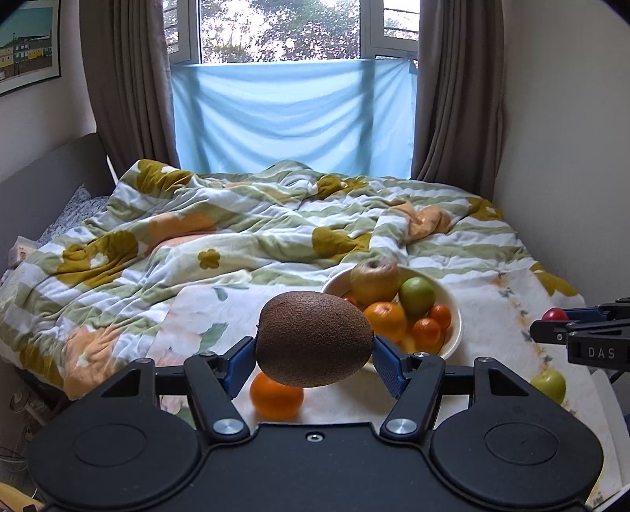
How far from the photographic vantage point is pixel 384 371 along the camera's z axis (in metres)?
0.117

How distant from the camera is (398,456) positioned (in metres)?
0.052

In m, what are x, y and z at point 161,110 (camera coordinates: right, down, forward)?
(-0.745, -0.800, 1.119)

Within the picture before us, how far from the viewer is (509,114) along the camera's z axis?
3.216ft

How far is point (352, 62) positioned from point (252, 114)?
57.6cm

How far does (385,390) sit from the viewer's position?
308mm

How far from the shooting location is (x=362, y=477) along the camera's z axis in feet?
0.153

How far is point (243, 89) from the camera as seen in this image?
124.7 centimetres

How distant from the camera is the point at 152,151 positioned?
1.254 metres

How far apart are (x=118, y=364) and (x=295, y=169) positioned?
105.3 cm

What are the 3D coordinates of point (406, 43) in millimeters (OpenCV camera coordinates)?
(458, -1156, 1075)

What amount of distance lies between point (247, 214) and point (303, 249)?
27.5cm

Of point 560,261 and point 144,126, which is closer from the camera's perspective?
point 560,261

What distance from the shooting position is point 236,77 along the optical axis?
1.201 metres

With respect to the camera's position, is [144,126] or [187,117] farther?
[187,117]

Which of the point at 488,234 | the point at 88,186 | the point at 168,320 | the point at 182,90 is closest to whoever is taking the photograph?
the point at 168,320

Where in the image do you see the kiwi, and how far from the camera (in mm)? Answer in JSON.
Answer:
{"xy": [314, 339], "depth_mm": 125}

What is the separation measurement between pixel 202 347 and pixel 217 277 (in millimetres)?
411
